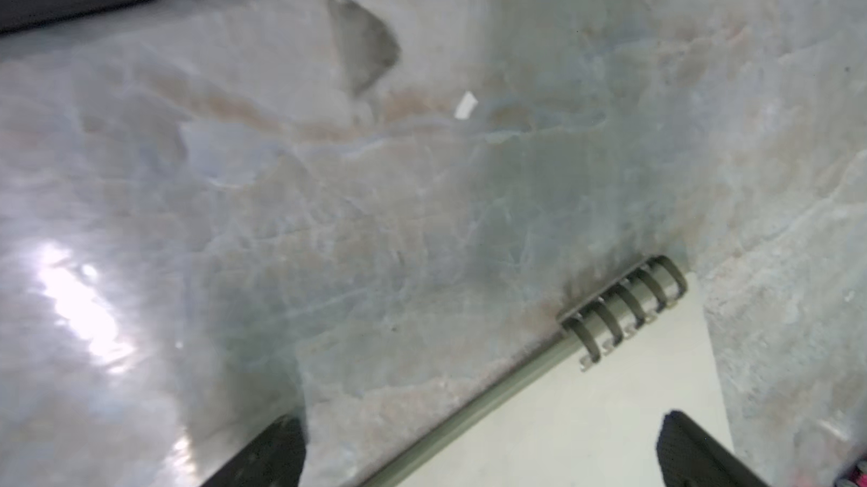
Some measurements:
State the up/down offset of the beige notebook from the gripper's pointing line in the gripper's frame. 5.1 cm down
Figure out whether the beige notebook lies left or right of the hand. right
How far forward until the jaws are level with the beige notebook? 1.9 cm
